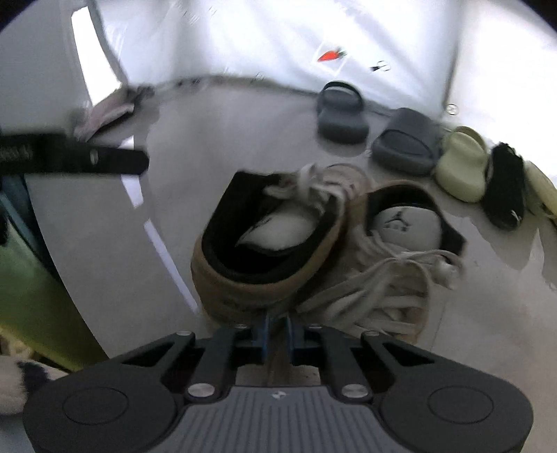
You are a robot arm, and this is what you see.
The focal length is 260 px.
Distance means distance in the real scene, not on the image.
How much distance lies between the spot at <134, 406> and the spot at <456, 151>, point to point? No need to be exact.
542 millimetres
Guess how far the spot at <458, 133> is from the lens. No need to be exact.
382 millimetres
Measure how far the spot at <342, 128> and the spot at <336, 150> are from each other. No need to be exact.
44 millimetres
Which is farther out, the spot at <134, 406> or the spot at <182, 225>?
The spot at <182, 225>
Tell me the distance from the camera to the spot at <336, 150>. No need to be exact.
432 millimetres
Compute the depth difference, the spot at <456, 151> minus the spot at <258, 390>. No need to be exact.
320 millimetres
Give the depth of the spot at <342, 128> relative to the camera. No need to be exact.
424 millimetres
